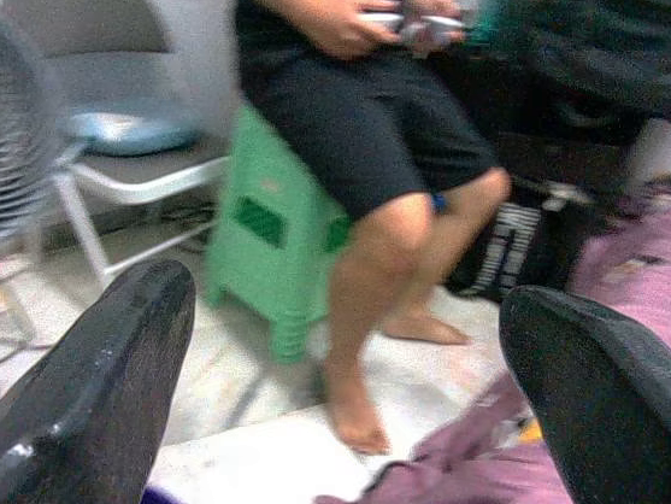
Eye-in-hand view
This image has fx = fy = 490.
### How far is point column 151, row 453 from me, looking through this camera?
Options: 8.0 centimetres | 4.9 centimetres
8.0 centimetres

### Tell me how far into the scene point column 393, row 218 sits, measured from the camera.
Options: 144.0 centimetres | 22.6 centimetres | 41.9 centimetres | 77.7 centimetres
77.7 centimetres

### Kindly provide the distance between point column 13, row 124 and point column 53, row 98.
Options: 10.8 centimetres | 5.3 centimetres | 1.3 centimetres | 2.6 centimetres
5.3 centimetres

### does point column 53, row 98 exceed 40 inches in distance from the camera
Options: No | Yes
No

